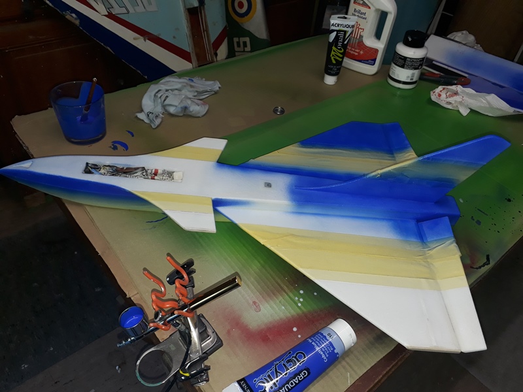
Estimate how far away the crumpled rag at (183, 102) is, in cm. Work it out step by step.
Endpoints: (141, 107), (220, 87)
Physical span ≈ 16.0 cm
Apparent span = √((220 − 141)² + (107 − 87)²) = 81 px
Focal length ≈ 410 px
Depth = focal length × physical span ÷ apparent span = 410 × 16.0 ÷ 81 = 81.0 cm
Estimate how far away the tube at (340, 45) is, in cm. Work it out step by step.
Endpoints: (342, 14), (334, 84)
Physical span ≈ 15.8 cm
Apparent span = √((342 − 334)² + (84 − 14)²) = 70 px
Depth = focal length × physical span ÷ apparent span = 410 × 15.8 ÷ 70 = 92.5 cm
